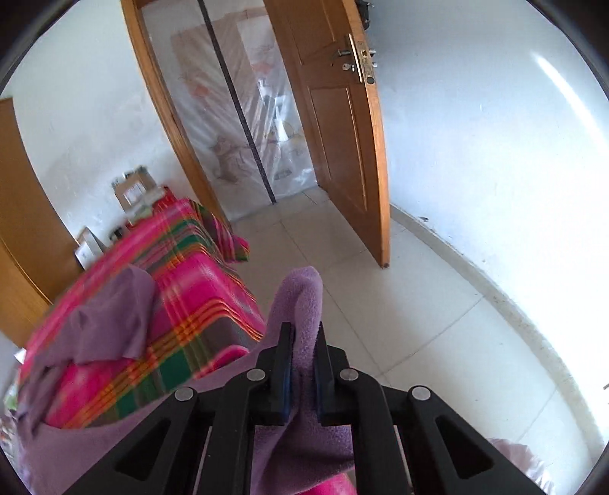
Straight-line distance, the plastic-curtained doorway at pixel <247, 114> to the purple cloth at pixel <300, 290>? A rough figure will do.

164 centimetres.

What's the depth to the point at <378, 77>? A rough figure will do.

81 centimetres.

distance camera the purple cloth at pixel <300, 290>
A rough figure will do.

12 centimetres.

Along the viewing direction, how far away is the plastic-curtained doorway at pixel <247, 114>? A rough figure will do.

132 centimetres.

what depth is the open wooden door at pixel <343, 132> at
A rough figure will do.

89 centimetres.

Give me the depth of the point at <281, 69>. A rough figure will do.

118 centimetres.

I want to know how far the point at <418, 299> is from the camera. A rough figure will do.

89 centimetres.

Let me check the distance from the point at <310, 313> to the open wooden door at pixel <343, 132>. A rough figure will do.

100 centimetres.

